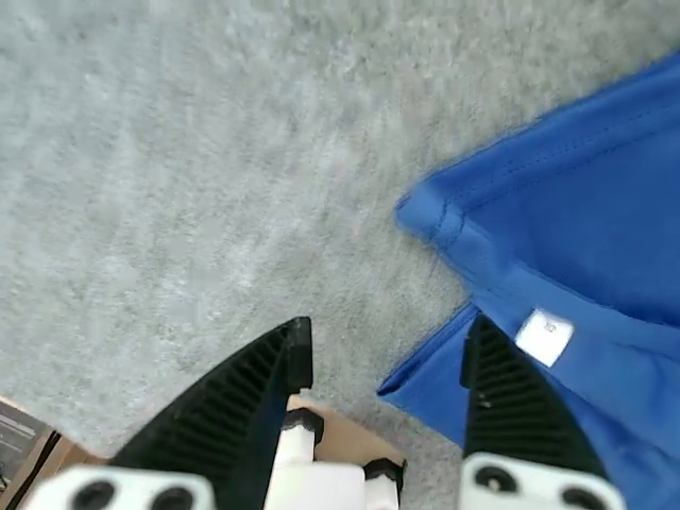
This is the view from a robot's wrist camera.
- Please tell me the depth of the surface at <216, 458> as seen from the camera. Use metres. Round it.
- 0.08 metres.
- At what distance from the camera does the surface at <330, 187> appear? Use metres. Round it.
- 0.18 metres.
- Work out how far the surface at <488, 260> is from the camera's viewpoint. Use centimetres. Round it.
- 18 centimetres.
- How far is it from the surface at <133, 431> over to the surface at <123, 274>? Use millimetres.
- 88 millimetres.
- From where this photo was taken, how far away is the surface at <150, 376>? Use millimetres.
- 216 millimetres.
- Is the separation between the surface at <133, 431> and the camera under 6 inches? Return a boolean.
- False
